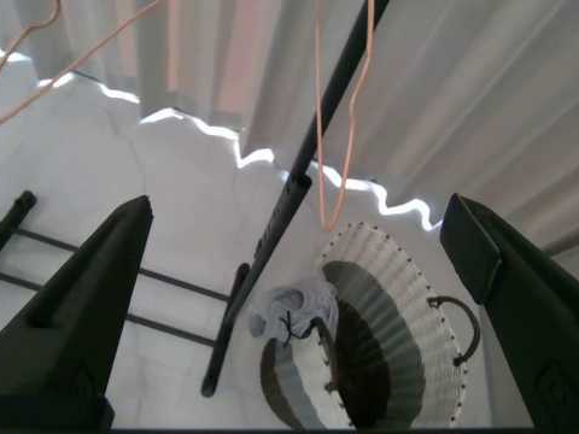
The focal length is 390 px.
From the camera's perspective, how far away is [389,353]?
1.055 metres

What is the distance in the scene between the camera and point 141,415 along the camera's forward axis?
988 millimetres

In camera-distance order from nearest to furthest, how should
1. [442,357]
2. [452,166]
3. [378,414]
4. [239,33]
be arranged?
[442,357], [378,414], [239,33], [452,166]

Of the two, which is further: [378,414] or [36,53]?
[36,53]

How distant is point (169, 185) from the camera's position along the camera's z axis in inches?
53.56

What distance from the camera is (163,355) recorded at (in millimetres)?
1077

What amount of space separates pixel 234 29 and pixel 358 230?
0.719 m

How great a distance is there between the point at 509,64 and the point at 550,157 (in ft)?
1.236

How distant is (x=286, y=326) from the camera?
0.768m

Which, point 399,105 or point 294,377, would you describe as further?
point 399,105

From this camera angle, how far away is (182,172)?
4.588 ft

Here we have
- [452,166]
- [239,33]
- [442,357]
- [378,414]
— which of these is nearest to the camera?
[442,357]

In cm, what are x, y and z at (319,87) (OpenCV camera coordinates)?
(7.9, -35.6, 108.4)

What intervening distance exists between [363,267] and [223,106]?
2.621 feet

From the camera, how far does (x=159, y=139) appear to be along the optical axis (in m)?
1.445

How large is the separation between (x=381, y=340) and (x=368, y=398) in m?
0.156

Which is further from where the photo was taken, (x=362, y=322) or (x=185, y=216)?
(x=185, y=216)

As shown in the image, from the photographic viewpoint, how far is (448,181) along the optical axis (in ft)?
4.660

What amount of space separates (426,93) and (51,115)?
1277 mm

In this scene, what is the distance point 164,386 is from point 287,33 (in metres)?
1.026

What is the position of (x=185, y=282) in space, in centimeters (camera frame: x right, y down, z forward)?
(-32.2, 20.2, 119.3)

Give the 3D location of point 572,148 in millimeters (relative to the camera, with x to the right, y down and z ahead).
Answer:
(827, -200, 1191)

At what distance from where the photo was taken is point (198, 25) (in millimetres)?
1191
